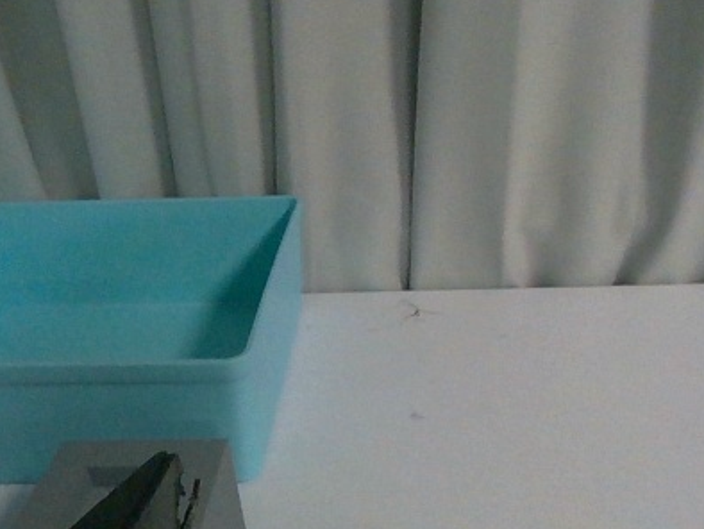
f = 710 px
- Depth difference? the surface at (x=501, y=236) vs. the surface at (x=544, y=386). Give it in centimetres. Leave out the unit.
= 9.7
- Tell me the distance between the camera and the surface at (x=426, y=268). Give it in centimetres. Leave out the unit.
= 64.3
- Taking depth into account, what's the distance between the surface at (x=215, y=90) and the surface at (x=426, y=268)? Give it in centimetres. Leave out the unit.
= 23.6
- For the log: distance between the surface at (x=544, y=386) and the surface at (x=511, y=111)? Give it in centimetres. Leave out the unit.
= 21.3
